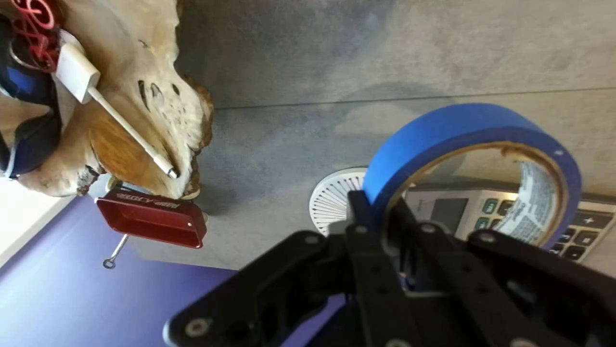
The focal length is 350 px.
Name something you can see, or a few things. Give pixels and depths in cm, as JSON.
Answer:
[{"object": "blue masking tape", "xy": [457, 123], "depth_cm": 13.3}, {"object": "wooden decor bowl", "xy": [130, 57], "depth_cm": 23.1}, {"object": "counter", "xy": [327, 68], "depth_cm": 22.4}]

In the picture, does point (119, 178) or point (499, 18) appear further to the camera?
point (119, 178)

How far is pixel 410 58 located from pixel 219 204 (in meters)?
0.227

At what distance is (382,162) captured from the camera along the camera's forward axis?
5.87 inches

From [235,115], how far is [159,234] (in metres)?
0.171

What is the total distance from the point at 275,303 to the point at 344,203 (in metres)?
0.193

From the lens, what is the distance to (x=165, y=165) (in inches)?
10.28

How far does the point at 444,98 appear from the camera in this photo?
0.709 ft

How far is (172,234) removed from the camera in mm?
363

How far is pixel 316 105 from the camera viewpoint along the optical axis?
24.4 cm

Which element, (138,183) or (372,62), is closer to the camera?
(372,62)

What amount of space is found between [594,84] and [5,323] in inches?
33.68

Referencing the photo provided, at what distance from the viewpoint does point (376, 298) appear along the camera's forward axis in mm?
85

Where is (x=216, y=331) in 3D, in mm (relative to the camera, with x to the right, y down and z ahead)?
(-22, 36, 82)

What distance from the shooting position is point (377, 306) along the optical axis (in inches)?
3.21

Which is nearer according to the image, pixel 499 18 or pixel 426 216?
pixel 499 18

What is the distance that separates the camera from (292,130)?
10.33 inches

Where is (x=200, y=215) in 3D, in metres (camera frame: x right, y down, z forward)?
(-0.107, 0.039, 0.345)
